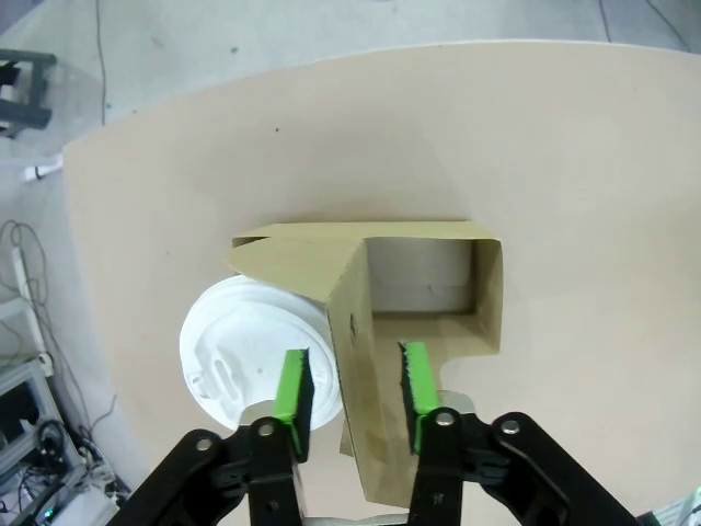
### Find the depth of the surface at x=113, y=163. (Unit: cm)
around 34.8 cm

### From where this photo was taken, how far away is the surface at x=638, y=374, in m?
around 0.343 m

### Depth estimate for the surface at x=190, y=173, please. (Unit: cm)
around 34.3 cm

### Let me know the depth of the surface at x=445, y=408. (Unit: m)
around 0.119 m

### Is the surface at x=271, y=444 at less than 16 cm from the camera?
yep

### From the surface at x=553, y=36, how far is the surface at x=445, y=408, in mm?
around 1371 mm

